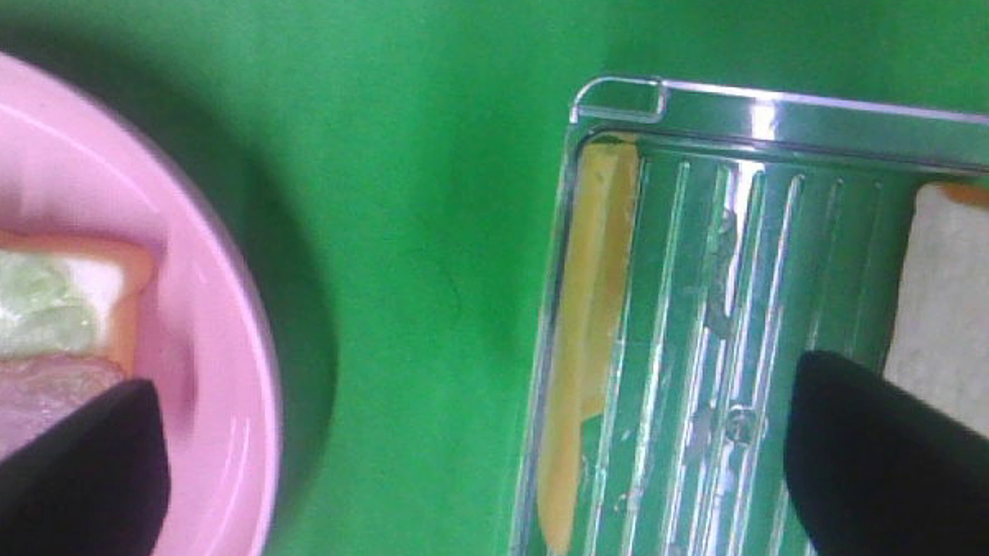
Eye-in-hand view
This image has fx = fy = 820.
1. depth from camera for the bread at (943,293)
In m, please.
about 0.215m
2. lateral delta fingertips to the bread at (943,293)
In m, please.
right 0.126m
